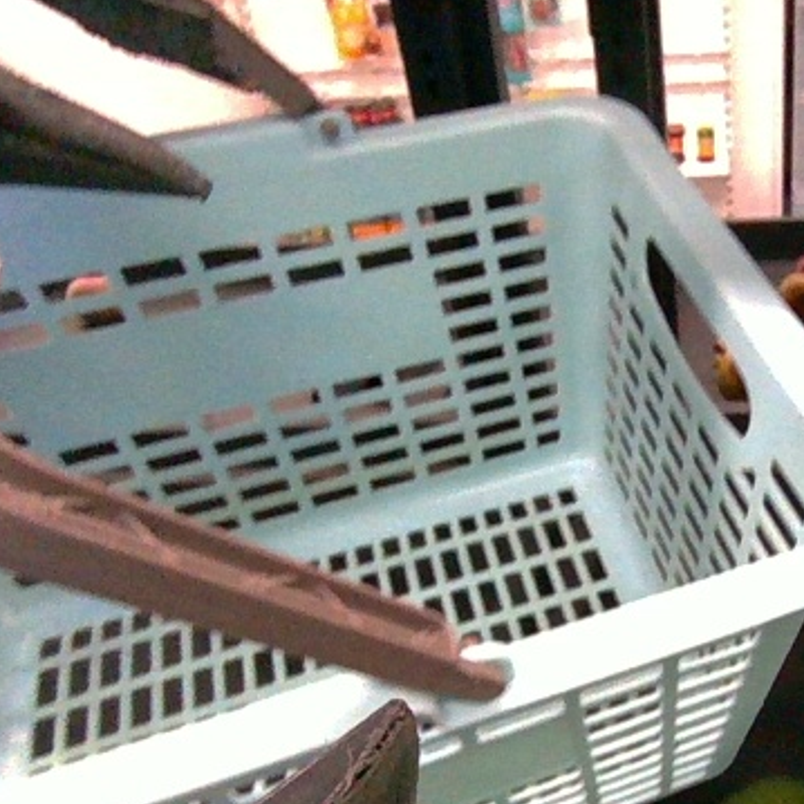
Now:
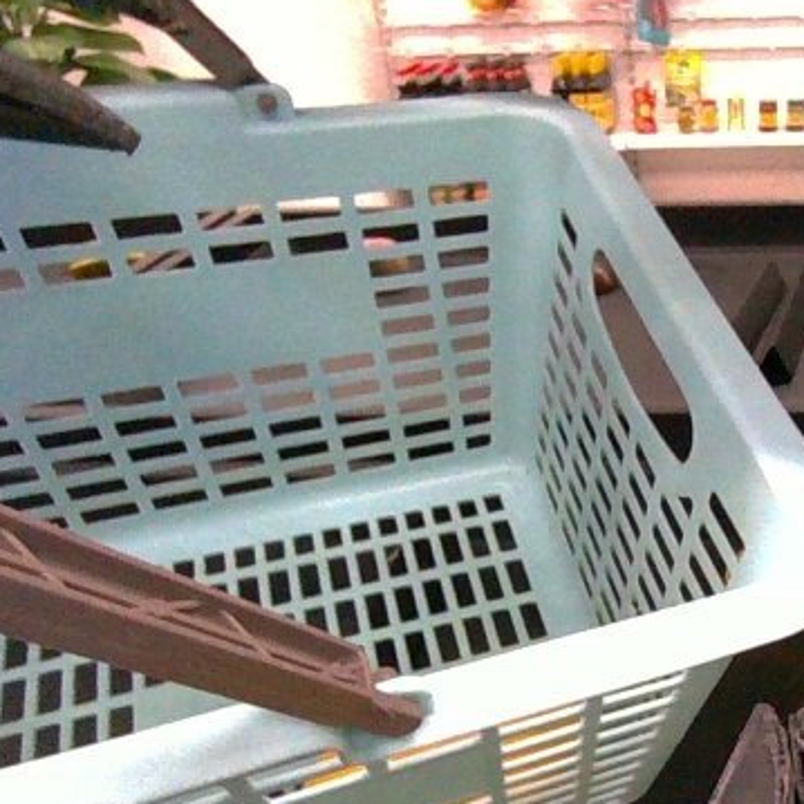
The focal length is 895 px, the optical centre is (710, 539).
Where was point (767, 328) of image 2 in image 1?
hidden
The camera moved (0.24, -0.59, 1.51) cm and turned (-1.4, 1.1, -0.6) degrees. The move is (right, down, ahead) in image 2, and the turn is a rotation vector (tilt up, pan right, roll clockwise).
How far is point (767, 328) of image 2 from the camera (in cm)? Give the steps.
Match in image 1: hidden, so can't triangulate
Depth ≈ 114.8 cm
